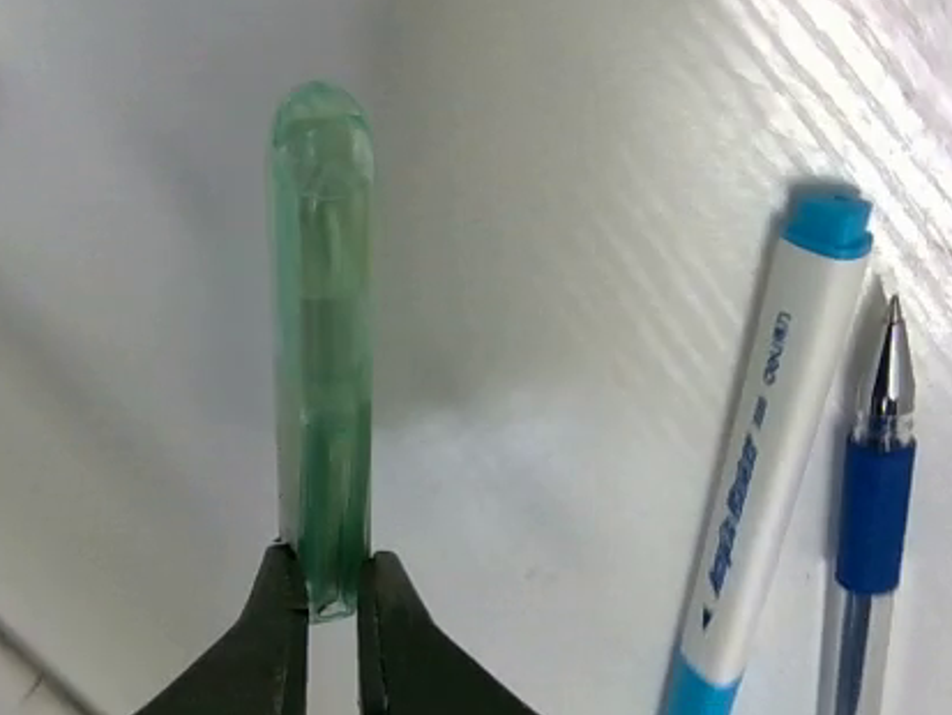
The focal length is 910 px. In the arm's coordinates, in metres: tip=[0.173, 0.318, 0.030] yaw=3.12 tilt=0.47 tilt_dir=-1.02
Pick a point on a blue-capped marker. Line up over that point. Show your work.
Blue-capped marker: at (821, 257)
Spot straight below the gripper: (336, 567)
Gap right in the image ≈ 0.069 m
Gap up in the image ≈ 0.049 m
Image right, in the arm's axes = (cos(yaw), sin(yaw)) = (cos(3.12), sin(3.12)) = (-1.000, 0.022)
Image up, in the arm's axes = (-sin(yaw), cos(yaw)) = (-0.022, -1.000)
Move = gap right × image right + gap up × image up = 0.069 × (-1.000, 0.022) + 0.049 × (-0.022, -1.000) = (-0.070, -0.047) m
Target = tip + move = (0.173, 0.318) + (-0.070, -0.047) = (0.103, 0.271) m
Distance to move = √((-0.070)² + (-0.047)²) = 0.084 m
Lined up to begin with (within 0.02 m)? 0.084 ≥ 0.02, so no
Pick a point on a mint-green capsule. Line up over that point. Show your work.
Mint-green capsule: at (319, 141)
Spot straight below the gripper: (336, 567)
Gap right in the image ≈ -0.010 m
Gap up in the image ≈ 0.062 m
Image right, in the arm's axes = (cos(yaw), sin(yaw)) = (cos(3.12), sin(3.12)) = (-1.000, 0.022)
Image up, in the arm's axes = (-sin(yaw), cos(yaw)) = (-0.022, -1.000)
Move = gap right × image right + gap up × image up = -0.010 × (-1.000, 0.022) + 0.062 × (-0.022, -1.000) = (0.009, -0.062) m
Target = tip + move = (0.173, 0.318) + (0.009, -0.062) = (0.182, 0.256) m
Distance to move = √(0.009² + (-0.062)²) = 0.063 m
Lined up to begin with (within 0.02 m)? 0.063 ≥ 0.02, so no
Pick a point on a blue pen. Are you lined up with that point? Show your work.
Blue pen: at (881, 441)
Spot straight below the gripper: (336, 567)
Gap right in the image ≈ 0.085 m
Gap up in the image ≈ 0.018 m
Image right, in the arm's axes = (cos(yaw), sin(yaw)) = (cos(3.12), sin(3.12)) = (-1.000, 0.022)
Image up, in the arm's axes = (-sin(yaw), cos(yaw)) = (-0.022, -1.000)
Move = gap right × image right + gap up × image up = 0.085 × (-1.000, 0.022) + 0.018 × (-0.022, -1.000) = (-0.085, -0.016) m
Target = tip + move = (0.173, 0.318) + (-0.085, -0.016) = (0.088, 0.302) m
Distance to move = √((-0.085)² + (-0.016)²) = 0.086 m
Lined up (within 0.02 m)? 0.086 ≥ 0.02, so no
